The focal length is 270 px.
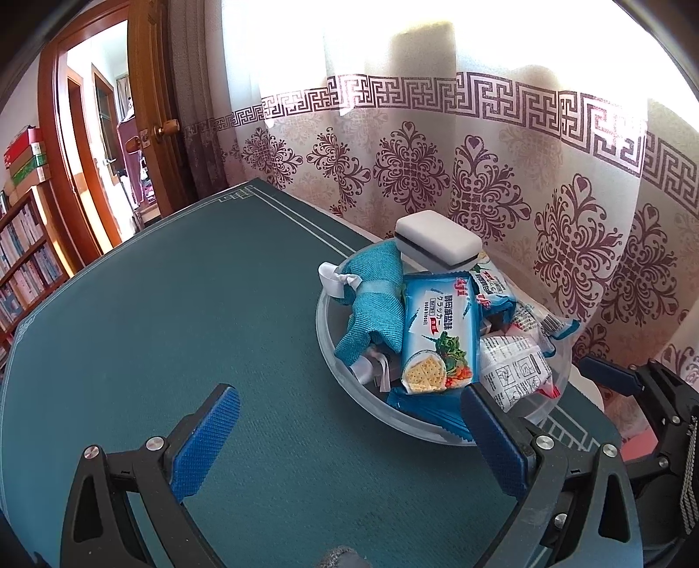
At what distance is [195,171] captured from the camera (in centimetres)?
84.1

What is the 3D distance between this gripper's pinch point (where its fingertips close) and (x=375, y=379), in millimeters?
49

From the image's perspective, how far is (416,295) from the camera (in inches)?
7.01

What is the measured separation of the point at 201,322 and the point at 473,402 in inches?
10.38

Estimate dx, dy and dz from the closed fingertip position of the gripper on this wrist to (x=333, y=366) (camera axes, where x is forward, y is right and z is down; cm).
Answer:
(4.6, -1.2, 0.5)

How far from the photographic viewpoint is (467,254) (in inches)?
7.20

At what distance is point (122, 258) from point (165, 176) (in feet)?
1.32

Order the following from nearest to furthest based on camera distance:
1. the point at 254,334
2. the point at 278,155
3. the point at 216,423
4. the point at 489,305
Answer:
the point at 216,423, the point at 489,305, the point at 254,334, the point at 278,155

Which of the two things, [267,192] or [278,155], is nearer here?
[278,155]

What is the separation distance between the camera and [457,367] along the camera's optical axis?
0.455 feet

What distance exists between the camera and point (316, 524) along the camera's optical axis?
128 mm

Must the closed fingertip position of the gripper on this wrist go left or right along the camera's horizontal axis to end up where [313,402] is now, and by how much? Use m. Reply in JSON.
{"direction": "left", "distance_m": 0.028}

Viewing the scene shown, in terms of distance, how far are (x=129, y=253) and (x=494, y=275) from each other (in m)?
0.59

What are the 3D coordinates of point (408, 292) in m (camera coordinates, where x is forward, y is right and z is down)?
(0.184, 0.039, -0.010)

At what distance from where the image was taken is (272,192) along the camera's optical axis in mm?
493

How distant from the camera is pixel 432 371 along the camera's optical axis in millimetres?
145

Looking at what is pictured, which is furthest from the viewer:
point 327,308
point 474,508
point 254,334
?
point 254,334

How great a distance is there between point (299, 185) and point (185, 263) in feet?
0.91

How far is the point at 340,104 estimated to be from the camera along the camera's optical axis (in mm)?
264

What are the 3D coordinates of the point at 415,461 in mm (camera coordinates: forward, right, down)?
(157, 43, 104)

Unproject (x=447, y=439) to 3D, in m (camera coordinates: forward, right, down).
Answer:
(0.135, 0.055, 0.077)

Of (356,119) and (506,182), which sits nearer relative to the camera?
(506,182)

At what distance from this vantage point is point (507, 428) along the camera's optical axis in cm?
7.1

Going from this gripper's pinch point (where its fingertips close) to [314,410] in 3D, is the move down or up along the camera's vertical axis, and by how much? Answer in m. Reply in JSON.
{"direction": "down", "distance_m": 0.042}

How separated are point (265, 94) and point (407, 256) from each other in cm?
44.1

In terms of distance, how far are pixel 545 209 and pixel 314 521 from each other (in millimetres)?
329

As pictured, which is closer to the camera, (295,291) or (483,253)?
(483,253)
